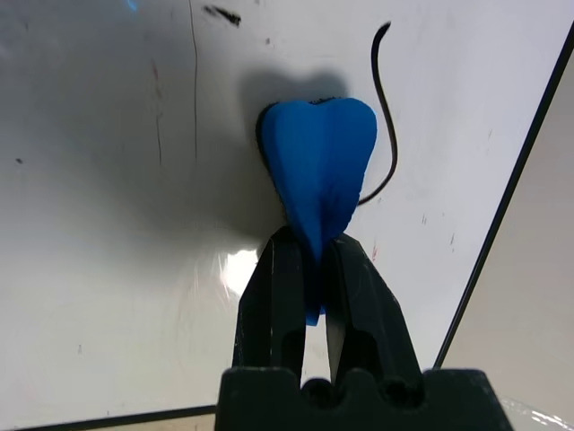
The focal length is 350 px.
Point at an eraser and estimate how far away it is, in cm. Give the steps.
Location: (318, 162)
Endpoints: (315, 103), (324, 246)
Span in pixels = √((324 - 315)² + (246 - 103)²) = 143 px
Real span ≈ 4.3 cm
Distance = focal length × real span / span in pixels = 350 × 4.3 / 143 = 10.5 cm
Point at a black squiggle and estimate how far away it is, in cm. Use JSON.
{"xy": [394, 145], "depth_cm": 13.6}
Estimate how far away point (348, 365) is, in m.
0.08
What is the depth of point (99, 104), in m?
0.09
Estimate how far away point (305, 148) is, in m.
0.10
